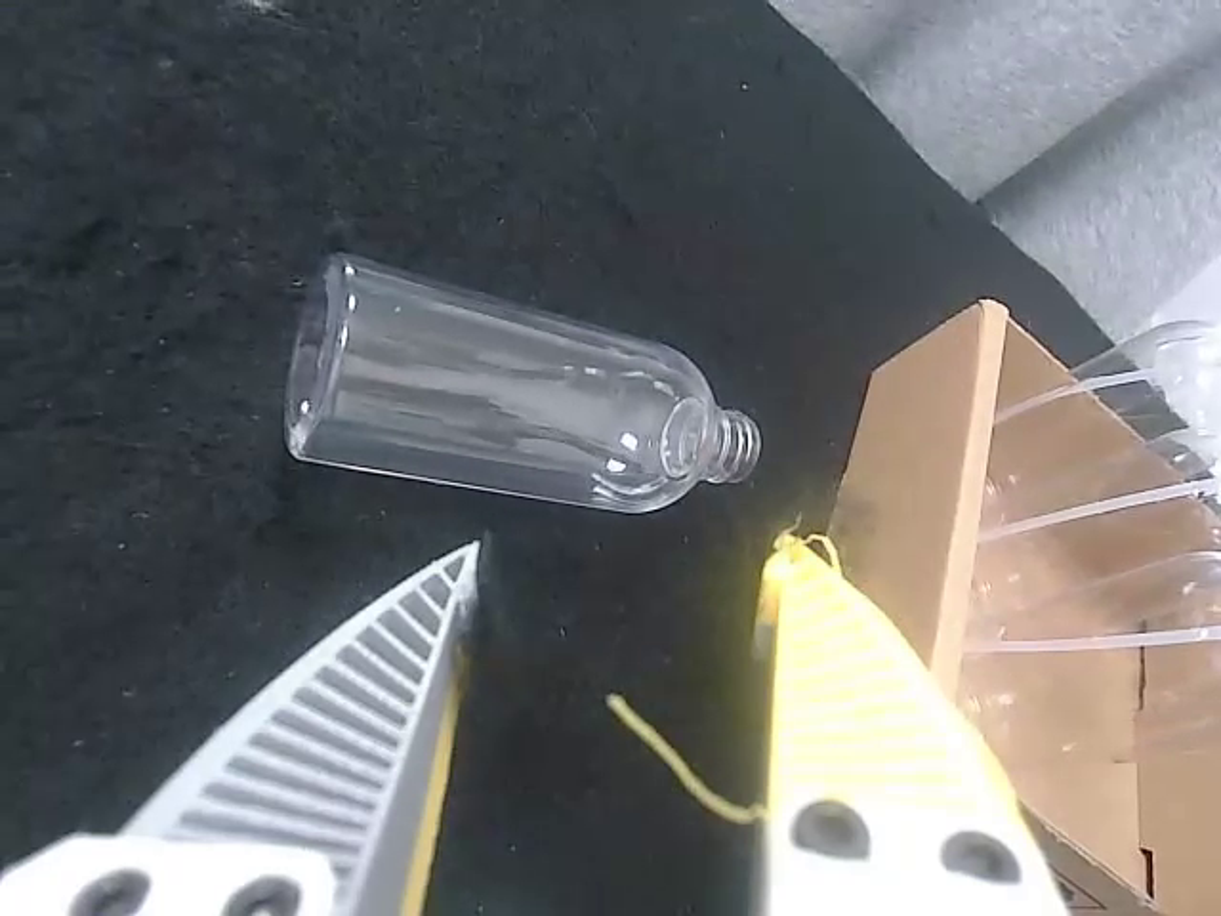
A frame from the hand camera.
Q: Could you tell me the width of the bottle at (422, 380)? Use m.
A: Roughly 0.040 m.
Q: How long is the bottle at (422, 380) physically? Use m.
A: Somewhere around 0.111 m.
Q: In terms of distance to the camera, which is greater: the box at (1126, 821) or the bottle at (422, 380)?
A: It's the box.
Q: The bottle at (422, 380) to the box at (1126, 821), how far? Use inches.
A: Straight line: 10.6 in.
